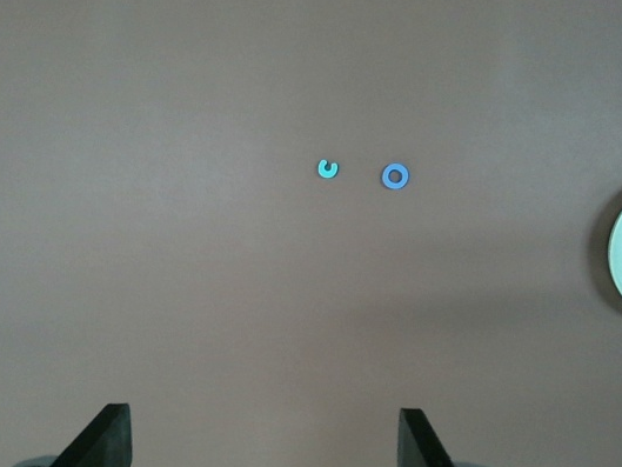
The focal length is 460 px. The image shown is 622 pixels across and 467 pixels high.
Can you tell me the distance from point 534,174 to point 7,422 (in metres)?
0.821

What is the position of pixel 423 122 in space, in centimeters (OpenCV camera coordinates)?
(14.6, -14.3, 60.3)

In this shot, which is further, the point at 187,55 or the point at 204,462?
the point at 204,462

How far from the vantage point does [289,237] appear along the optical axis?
0.615 m

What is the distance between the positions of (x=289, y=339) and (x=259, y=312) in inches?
2.23

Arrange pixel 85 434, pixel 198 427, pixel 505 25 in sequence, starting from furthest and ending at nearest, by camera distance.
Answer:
pixel 198 427
pixel 505 25
pixel 85 434

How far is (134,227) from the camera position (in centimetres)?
61.6

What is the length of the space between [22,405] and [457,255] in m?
0.658

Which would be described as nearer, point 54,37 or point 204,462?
point 54,37

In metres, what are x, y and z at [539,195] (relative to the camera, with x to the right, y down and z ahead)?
(0.299, -0.049, 0.609)

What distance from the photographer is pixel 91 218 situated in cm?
61.5

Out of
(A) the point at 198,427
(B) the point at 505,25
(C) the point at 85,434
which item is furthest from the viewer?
(A) the point at 198,427

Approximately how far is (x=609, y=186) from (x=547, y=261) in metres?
0.124

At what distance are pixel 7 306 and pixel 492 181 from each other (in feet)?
2.268

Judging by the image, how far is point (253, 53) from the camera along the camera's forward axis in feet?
1.965

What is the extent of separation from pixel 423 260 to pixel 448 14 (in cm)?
31.4

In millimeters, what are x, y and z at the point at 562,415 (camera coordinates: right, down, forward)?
(350, 254, 630)

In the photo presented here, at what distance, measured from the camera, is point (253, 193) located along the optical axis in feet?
2.006

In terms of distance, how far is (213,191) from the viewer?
612mm

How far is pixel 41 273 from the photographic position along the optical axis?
62.1cm

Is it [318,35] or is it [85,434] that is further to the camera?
[318,35]

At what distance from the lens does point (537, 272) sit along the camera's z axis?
0.616 metres

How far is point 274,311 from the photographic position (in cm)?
62.3
